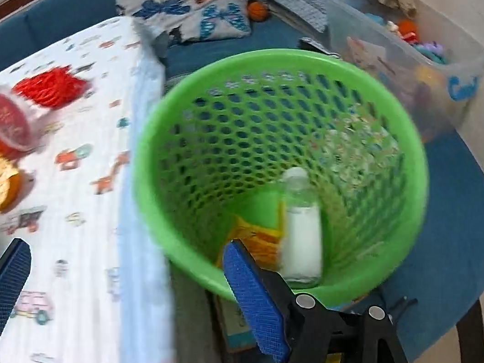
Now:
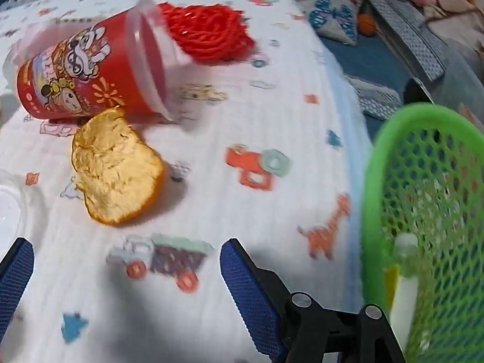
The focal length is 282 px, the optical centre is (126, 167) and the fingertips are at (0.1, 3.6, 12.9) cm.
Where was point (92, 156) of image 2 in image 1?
out of view
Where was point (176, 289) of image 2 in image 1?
[28, 232]
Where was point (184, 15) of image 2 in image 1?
[29, 85]
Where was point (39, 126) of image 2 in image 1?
out of view
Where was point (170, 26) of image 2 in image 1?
[26, 93]
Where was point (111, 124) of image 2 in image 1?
out of view
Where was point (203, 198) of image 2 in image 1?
[42, 185]
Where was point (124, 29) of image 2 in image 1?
out of view
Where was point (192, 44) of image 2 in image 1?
[40, 100]
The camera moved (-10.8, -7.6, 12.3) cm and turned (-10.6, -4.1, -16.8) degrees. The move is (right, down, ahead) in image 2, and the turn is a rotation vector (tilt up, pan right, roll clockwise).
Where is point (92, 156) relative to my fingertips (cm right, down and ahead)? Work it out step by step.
In image 1: out of view, so can't triangulate
Depth ~ 18.7 cm
Right of the camera = (x - centre x) * depth / focal length = (92 - 126) * 18.7 / 282 = -2.3 cm
Down from the camera = (y - centre y) * depth / focal length = (156 - 167) * 18.7 / 282 = -0.7 cm
From the fingertips = (right, down, depth) - fingertips = (-2.3, -0.7, 18.7) - (0.1, 3.6, 12.9) = (-2.4, -4.3, 5.8) cm
Between the fingers? no
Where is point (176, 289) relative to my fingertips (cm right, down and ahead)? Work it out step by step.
In image 1: (28, 232)
Lens distortion: noticeable, but triangulation still works here
Corrected for the turn = (28, 232) rotated by (10.6, 4.1, 16.8) degrees = (45, 152)
Shift in y = 152 - 289 = -137 px
Pixels from centre = 152 - 167 = -15 px
Depth = (focal length * move down - pixels from centre * move ahead) / shift = (282 * (-7.6) - (-15) * 12.3) / (-137) = (-2143.2 - (-184.5)) / (-137) = -1958.7 / (-137) = 14.3 cm
Right of the camera ~ 2.8 cm
Down from the camera ~ 6.7 cm
From the fingertips = (right, down, depth) - fingertips = (2.8, 6.7, 14.3) - (0.1, 3.6, 12.9) = (2.7, 3.1, 1.4) cm
Between the fingers? no
